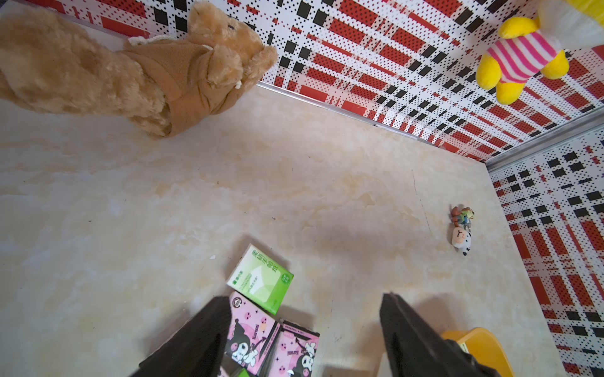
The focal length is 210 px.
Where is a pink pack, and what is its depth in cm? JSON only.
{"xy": [254, 329], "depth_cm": 25.2}
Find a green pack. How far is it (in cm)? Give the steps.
Position in the image: (259, 278)
Edges: (238, 263), (284, 294)
Size in pixels = √((284 - 238)² + (294 - 263)²) = 55 px
Physical size ≈ 7.2 cm
Depth = focal length · physical size / size in pixels = 210 · 7.2 / 55 = 27.5 cm
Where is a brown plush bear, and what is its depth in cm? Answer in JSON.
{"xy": [168, 81], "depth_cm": 24.3}
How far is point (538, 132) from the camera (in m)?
0.632
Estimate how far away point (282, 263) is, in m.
0.319
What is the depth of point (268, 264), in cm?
28.4
